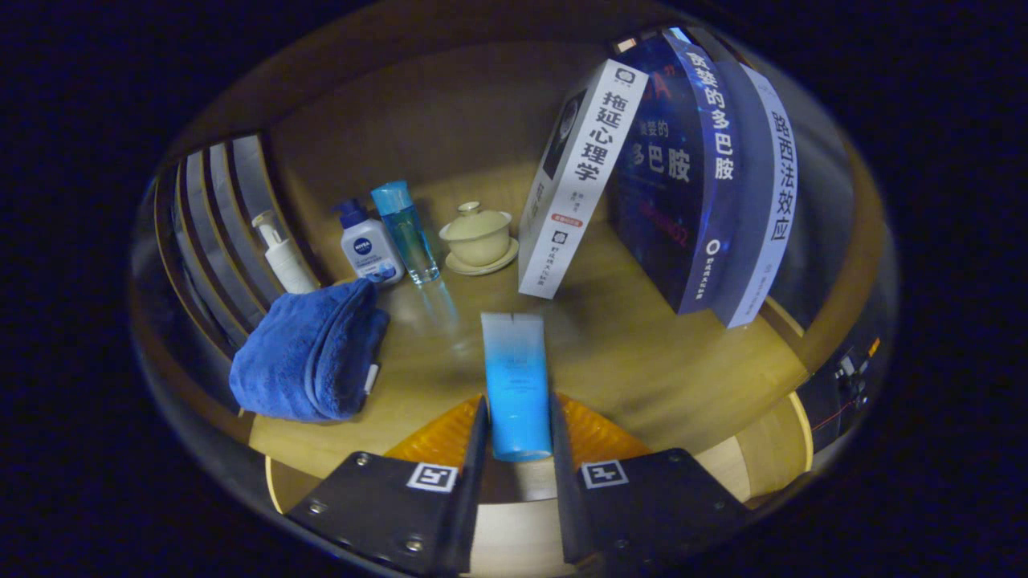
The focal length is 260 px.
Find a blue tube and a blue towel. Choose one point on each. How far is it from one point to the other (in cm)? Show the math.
Blue tube: pixel (508, 396), depth ≈ 13.6 cm
Blue towel: pixel (301, 362), depth ≈ 13.9 cm
Gap in the image plane ≈ 15.6 cm
Depth gap = 13.9 − 13.6 = 0.3 cm
Straight-line distance = √(gap in the image plane² + depth gap²) = √(15.6² + 0.3²) = 15.6 cm
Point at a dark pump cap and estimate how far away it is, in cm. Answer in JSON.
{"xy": [355, 215], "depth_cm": 25.0}
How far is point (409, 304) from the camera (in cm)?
27.4
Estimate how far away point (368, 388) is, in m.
0.18
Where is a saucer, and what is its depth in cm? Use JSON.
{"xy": [454, 263], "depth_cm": 29.2}
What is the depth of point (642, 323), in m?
0.20
